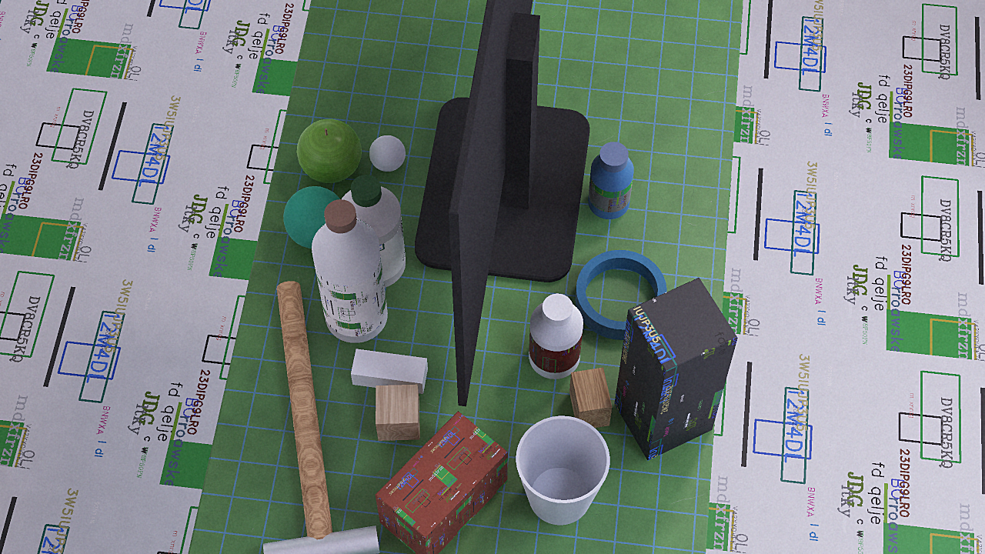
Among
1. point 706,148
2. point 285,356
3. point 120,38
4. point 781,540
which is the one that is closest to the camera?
point 285,356

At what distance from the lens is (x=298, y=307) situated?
1.750 m

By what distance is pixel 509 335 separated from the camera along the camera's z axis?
176.0 cm

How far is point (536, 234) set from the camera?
180.7 cm

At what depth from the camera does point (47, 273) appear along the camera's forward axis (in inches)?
109.60

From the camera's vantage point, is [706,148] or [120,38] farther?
[120,38]

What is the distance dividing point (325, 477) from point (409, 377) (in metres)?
0.133

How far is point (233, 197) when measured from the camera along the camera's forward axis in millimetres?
2854

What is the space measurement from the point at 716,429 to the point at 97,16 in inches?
52.85

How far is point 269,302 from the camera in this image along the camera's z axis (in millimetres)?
1779

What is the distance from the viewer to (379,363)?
1716 millimetres

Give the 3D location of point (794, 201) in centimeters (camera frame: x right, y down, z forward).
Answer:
(51.2, -12.7, 284.6)

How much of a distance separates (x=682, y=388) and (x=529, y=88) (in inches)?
12.80

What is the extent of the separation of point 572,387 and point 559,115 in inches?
13.57

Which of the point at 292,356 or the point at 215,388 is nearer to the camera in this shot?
the point at 292,356

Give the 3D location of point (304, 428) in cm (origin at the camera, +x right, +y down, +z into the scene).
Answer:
(-18.8, 15.1, 168.2)

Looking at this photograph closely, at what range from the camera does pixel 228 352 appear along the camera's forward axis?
8.902 ft
